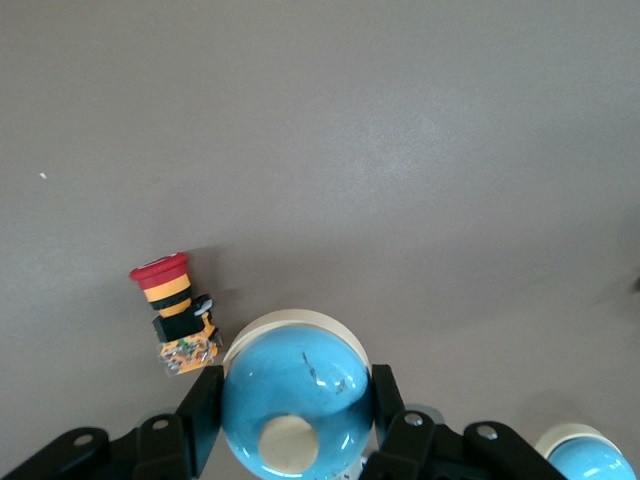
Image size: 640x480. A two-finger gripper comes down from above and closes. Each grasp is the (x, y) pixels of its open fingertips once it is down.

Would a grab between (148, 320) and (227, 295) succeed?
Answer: Yes

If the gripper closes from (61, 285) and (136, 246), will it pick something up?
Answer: No

